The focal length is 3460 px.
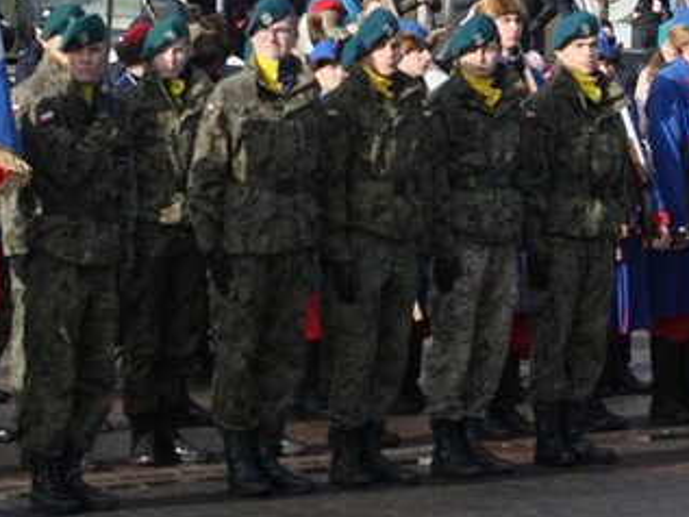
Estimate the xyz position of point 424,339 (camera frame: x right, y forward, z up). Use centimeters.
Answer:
(41, 1770, -42)

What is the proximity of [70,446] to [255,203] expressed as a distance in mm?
1257

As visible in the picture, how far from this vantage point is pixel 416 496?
13704 mm

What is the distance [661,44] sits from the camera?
54.6 ft

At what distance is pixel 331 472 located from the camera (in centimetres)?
1403

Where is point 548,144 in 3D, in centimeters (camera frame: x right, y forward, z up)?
(87, 1468, 49)

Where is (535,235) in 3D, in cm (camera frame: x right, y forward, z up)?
(81, 1457, 10)

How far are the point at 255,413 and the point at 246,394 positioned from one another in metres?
0.12

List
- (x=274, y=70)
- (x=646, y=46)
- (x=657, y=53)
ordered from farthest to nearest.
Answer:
1. (x=646, y=46)
2. (x=657, y=53)
3. (x=274, y=70)

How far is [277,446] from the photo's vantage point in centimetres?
1388

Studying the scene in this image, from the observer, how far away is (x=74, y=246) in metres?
13.0

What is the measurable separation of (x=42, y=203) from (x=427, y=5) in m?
10.1

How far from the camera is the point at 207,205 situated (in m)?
13.5

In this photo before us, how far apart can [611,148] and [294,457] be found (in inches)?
74.7

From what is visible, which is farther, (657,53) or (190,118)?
(657,53)

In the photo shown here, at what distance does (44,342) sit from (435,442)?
6.77 feet

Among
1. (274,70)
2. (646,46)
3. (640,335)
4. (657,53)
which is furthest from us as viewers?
(646,46)

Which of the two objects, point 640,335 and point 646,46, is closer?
point 640,335

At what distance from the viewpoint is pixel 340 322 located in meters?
13.9

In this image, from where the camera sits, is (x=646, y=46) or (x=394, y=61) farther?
(x=646, y=46)

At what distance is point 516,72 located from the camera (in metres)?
14.9

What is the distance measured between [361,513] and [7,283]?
200cm

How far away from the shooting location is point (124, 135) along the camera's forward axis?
13.4 metres
